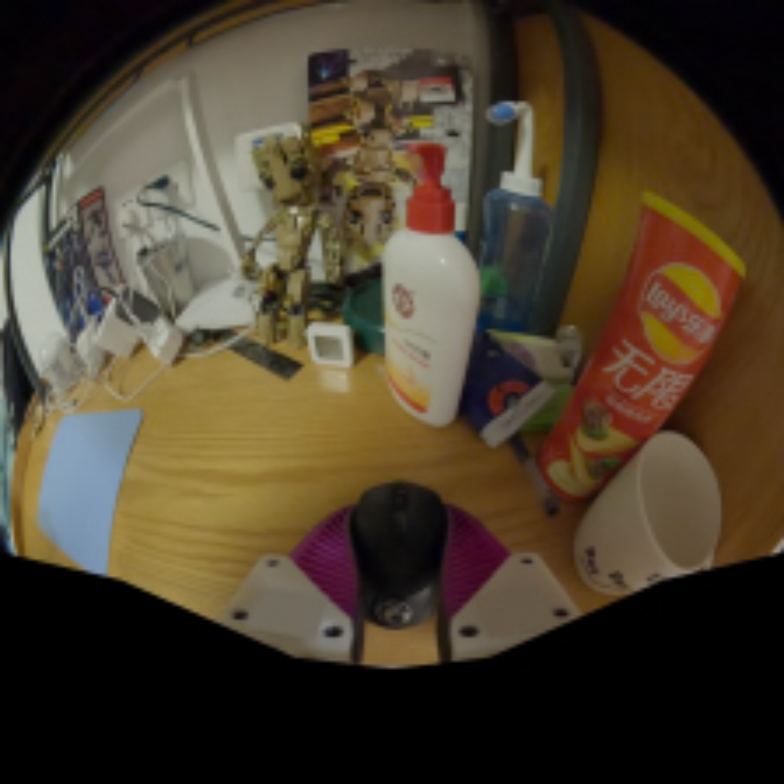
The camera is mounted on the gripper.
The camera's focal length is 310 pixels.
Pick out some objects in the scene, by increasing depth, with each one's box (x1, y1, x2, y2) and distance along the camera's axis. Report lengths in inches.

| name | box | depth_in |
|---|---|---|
| white pump bottle | [382, 144, 480, 427] | 6.3 |
| black pen | [511, 430, 560, 518] | 8.0 |
| blue water flosser bottle | [476, 102, 553, 332] | 8.9 |
| gold robot figurine | [242, 130, 343, 350] | 9.2 |
| small white square device | [308, 322, 354, 368] | 11.3 |

